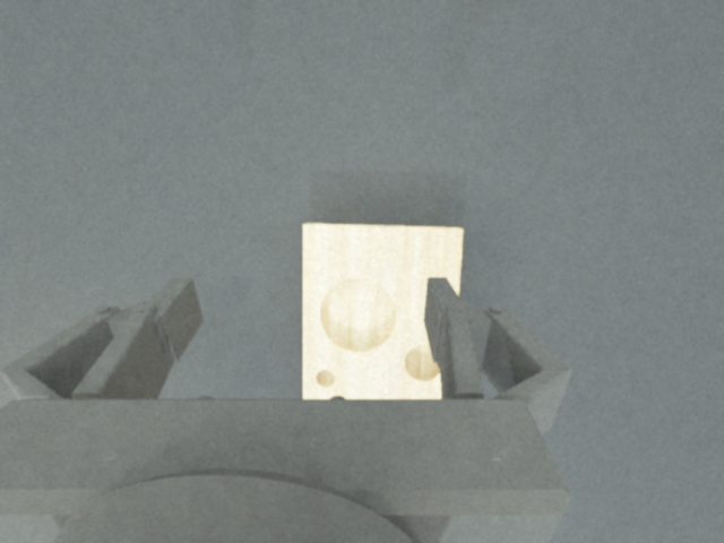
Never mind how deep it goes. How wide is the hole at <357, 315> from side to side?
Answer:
1.8 inches.
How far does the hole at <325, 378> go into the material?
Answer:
0.2 inches.
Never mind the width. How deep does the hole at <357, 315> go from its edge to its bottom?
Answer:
0.3 inches.
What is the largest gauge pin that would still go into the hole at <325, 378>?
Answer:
0.5 inches.
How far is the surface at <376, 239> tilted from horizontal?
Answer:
0°.
